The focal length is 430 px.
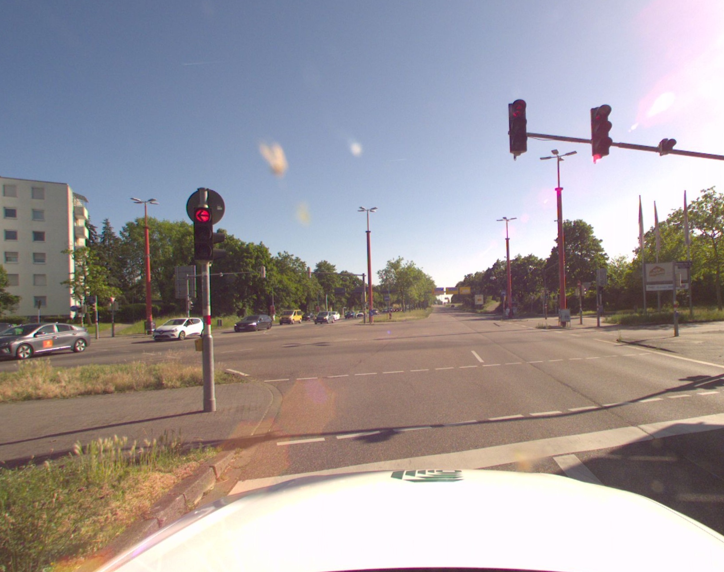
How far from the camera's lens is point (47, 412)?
7.80 m

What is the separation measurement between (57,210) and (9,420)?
66.2 metres

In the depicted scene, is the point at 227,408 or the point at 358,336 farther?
the point at 358,336

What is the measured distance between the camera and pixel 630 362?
10539 mm

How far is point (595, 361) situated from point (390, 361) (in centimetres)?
586

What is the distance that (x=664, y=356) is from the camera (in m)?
11.6

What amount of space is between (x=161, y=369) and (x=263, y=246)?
60703mm

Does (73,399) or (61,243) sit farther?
(61,243)

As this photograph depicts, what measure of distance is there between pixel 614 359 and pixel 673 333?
39.0 ft

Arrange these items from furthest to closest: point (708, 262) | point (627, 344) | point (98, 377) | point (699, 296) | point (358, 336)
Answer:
point (699, 296) → point (708, 262) → point (358, 336) → point (627, 344) → point (98, 377)

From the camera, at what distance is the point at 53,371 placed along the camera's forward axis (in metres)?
11.4

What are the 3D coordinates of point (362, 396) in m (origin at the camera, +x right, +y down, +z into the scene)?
(0.08, 1.96, 7.71)

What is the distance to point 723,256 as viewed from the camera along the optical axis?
33331 mm

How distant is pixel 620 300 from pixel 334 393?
66.2 m

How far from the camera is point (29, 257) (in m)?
61.7

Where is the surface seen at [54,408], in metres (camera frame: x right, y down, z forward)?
(-5.18, 2.10, 8.17)

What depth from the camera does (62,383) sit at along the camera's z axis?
10.2 m

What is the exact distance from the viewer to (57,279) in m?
62.6

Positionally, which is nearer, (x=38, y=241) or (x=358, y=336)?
(x=358, y=336)

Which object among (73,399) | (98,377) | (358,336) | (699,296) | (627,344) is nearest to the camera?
(73,399)

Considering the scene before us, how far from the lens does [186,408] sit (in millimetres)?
7462

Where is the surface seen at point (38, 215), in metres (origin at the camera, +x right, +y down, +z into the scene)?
(-40.85, -8.83, 62.80)

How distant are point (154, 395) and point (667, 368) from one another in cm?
1135
